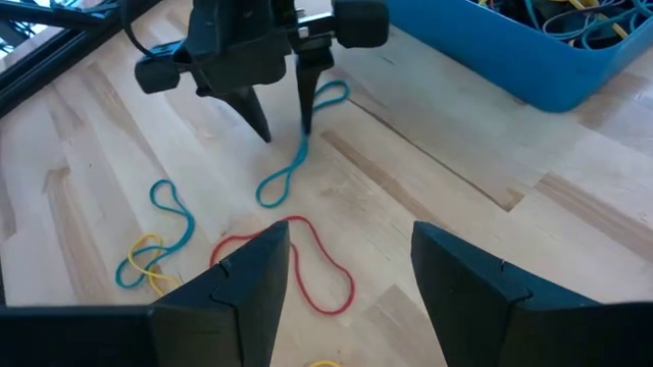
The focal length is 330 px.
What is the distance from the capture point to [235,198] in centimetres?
29.2

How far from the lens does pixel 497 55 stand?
24.3 centimetres

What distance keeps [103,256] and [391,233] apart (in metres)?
0.260

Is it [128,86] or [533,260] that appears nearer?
[533,260]

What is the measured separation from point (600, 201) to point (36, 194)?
528 millimetres

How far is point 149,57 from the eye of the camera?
26.2 cm

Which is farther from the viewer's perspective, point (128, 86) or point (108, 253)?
point (128, 86)

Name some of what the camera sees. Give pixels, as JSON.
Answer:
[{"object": "twisted blue rubber band", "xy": [296, 163]}]

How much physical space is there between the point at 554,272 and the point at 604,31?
0.189 meters

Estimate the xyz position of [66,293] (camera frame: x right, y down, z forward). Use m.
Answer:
(-0.229, 0.099, 0.293)

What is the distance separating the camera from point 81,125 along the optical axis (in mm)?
413

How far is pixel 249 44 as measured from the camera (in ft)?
0.711

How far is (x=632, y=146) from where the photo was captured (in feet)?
0.721

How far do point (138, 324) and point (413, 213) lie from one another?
0.223m

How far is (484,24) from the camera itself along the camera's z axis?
0.758 feet

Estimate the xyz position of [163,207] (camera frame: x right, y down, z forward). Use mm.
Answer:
(-150, 24, 310)

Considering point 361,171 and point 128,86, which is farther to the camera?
point 128,86

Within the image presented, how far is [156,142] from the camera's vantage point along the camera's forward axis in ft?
1.172
